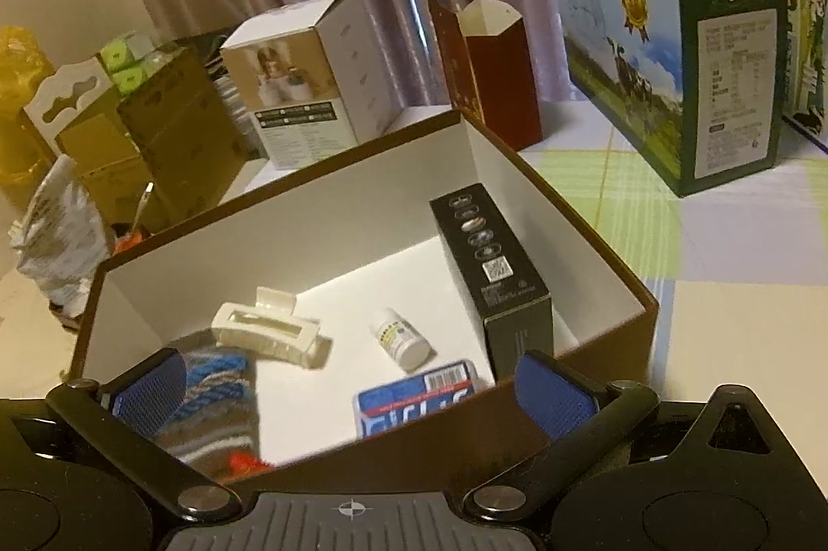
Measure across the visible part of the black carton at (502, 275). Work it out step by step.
Actual size ~ 4.8 cm
Edge pixels: (461, 292), (532, 263)
Size in pixels = sqrt((532 - 461)**2 + (292 - 263)**2) = 77 px
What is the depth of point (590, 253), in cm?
25.6
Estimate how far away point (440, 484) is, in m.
0.244
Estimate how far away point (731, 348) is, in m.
0.270
